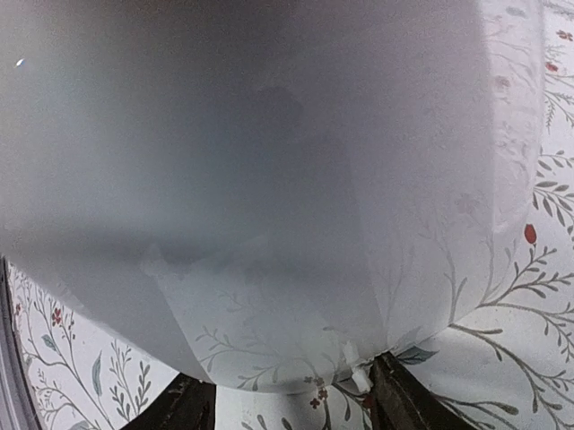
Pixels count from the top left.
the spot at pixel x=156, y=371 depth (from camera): 13.4 centimetres
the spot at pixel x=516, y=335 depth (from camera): 8.9 centimetres
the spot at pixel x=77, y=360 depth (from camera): 15.4 centimetres
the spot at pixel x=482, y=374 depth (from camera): 8.7 centimetres
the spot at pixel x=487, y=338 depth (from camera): 9.3 centimetres
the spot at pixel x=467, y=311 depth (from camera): 10.1 centimetres
